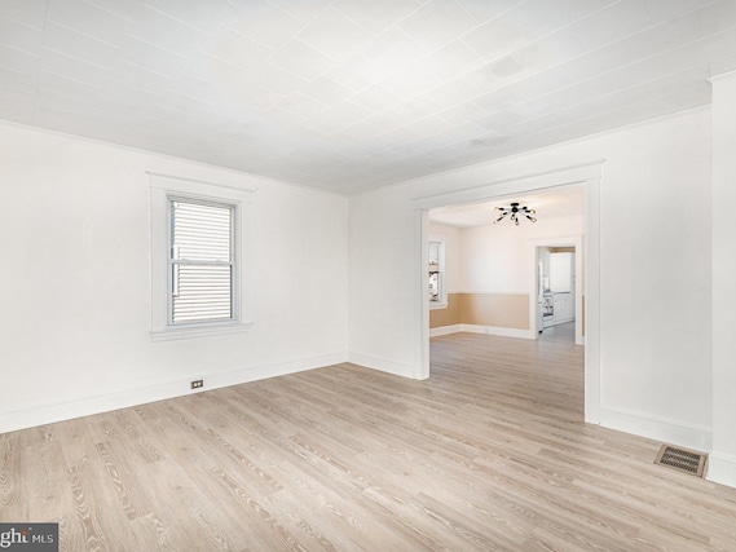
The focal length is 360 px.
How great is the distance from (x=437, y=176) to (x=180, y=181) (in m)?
3.05

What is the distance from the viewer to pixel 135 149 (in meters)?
3.91

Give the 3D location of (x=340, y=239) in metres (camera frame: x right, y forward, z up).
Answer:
(-0.42, 5.84, 0.58)

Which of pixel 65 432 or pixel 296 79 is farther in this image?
pixel 65 432

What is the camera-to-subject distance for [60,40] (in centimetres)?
216

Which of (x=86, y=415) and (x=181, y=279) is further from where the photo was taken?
(x=181, y=279)

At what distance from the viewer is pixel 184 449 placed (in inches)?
113

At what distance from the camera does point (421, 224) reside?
15.9ft

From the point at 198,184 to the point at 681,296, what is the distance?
492cm

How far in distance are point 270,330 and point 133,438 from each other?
6.91 feet

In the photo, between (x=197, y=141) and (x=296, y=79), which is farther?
(x=197, y=141)

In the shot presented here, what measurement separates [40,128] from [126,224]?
1.02 m

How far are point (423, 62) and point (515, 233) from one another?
6850 mm

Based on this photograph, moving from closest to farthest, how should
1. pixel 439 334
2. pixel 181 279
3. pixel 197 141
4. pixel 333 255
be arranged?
pixel 197 141, pixel 181 279, pixel 333 255, pixel 439 334

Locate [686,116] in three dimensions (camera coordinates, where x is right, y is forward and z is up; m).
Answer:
(2.53, 2.79, 1.26)

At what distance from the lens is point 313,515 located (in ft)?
6.71

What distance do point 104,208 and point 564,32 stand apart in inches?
164

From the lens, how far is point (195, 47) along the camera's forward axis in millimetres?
2156

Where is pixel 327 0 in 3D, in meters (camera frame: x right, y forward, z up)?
(-0.19, 1.77, 1.33)

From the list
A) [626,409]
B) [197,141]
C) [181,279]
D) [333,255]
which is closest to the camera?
[626,409]

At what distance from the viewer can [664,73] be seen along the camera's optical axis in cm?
230

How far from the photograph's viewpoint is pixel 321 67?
2327mm

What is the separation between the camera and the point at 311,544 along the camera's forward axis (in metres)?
1.81
